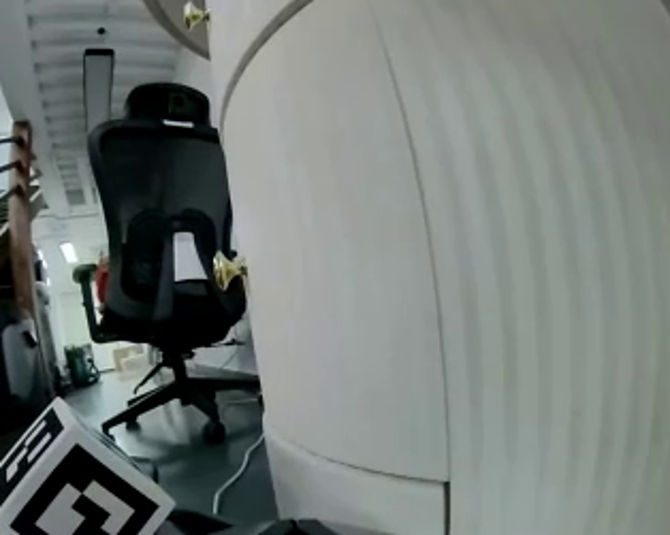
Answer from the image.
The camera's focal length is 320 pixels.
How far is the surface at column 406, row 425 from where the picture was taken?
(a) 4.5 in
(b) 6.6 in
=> (a) 4.5 in
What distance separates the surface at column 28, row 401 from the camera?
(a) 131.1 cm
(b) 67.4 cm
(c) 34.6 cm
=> (a) 131.1 cm
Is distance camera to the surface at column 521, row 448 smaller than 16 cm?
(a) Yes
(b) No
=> (a) Yes
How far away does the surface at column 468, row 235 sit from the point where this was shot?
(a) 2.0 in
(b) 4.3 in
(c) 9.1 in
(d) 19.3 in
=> (b) 4.3 in
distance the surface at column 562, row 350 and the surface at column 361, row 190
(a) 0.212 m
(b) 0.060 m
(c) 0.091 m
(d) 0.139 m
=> (c) 0.091 m
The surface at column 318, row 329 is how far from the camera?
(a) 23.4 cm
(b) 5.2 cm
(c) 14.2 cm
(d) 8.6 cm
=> (c) 14.2 cm
